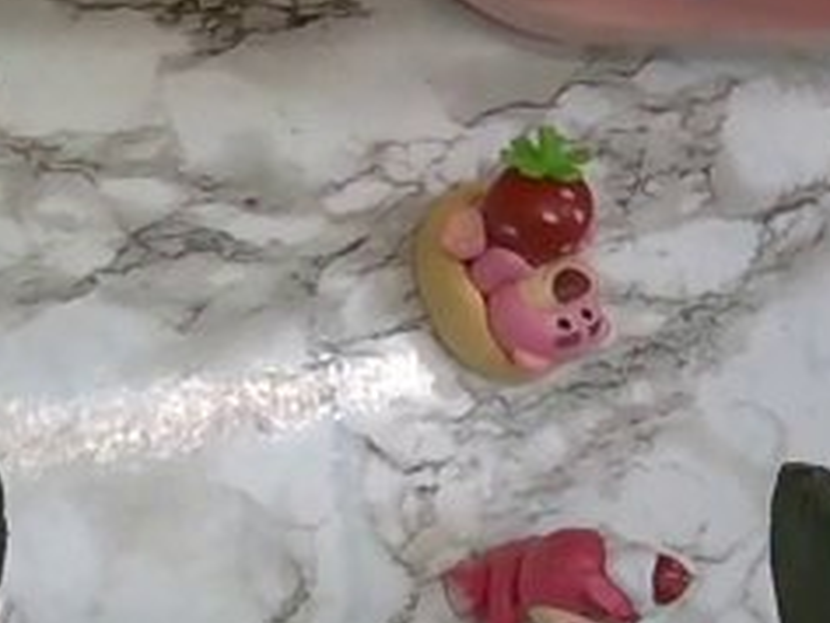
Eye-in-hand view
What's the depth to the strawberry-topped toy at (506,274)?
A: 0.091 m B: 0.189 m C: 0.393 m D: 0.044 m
C
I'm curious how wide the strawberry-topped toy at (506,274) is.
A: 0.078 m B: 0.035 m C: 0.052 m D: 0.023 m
C
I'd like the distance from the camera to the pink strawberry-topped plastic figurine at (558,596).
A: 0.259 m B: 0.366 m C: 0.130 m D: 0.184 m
B
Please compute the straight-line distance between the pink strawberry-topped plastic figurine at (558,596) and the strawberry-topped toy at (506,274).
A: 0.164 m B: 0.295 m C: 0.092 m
C
